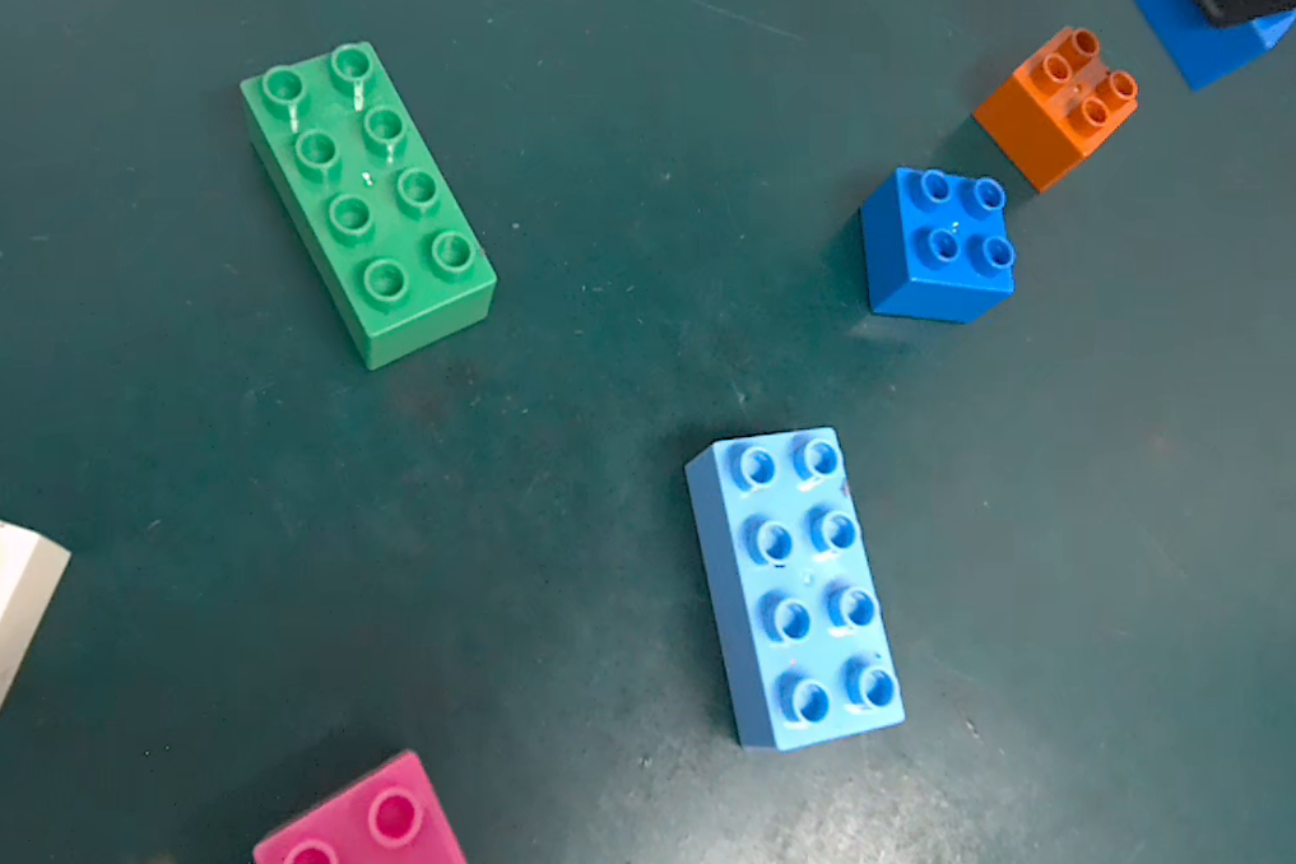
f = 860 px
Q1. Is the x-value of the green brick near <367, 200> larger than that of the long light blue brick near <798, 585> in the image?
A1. no

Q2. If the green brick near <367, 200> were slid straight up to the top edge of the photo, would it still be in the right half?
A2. no

